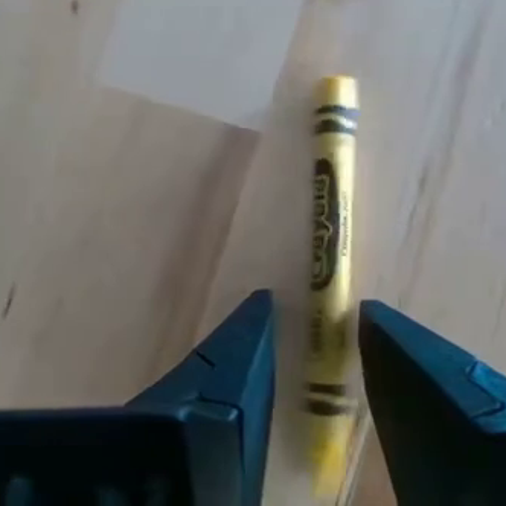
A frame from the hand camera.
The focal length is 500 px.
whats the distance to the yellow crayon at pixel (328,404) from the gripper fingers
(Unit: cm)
~1.9 cm
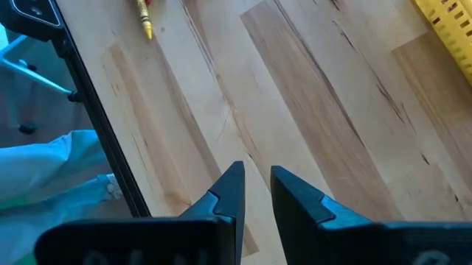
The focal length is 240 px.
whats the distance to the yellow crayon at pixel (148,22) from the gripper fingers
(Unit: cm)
~22.6 cm
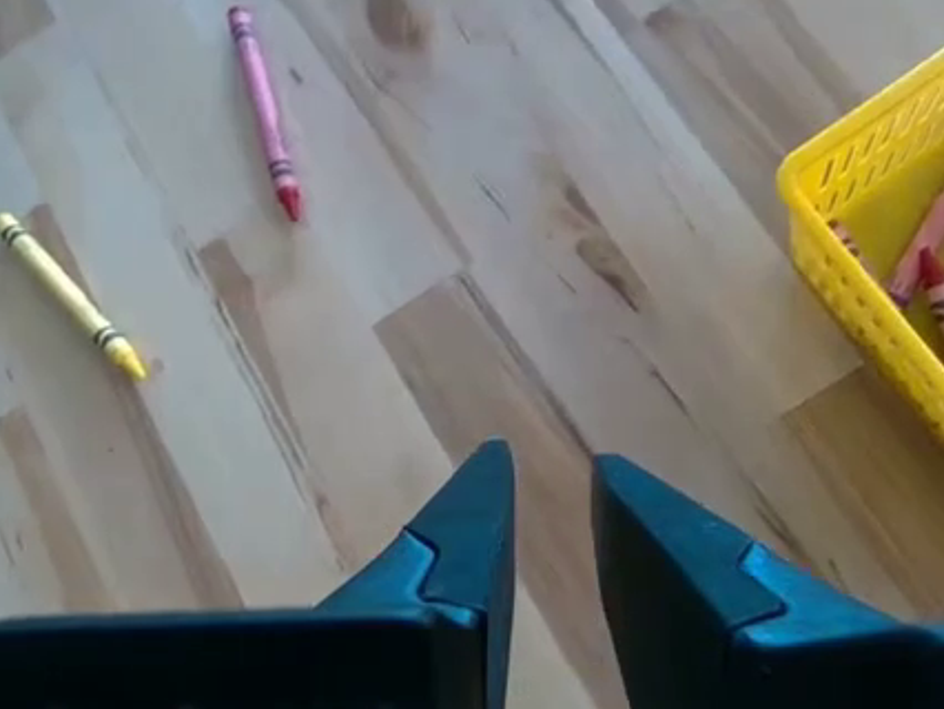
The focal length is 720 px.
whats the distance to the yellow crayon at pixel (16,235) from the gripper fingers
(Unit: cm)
~27.5 cm
